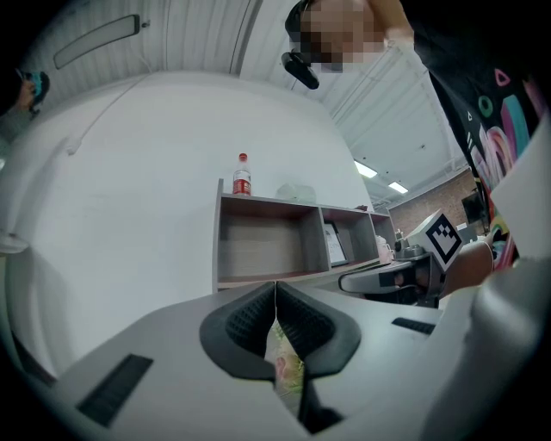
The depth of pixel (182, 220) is 16.3 in.
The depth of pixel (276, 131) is 32.1 in.
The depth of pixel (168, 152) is 18.3 in.
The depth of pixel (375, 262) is 21.9 in.
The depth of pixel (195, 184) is 18.7 in.
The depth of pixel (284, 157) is 29.2 in.
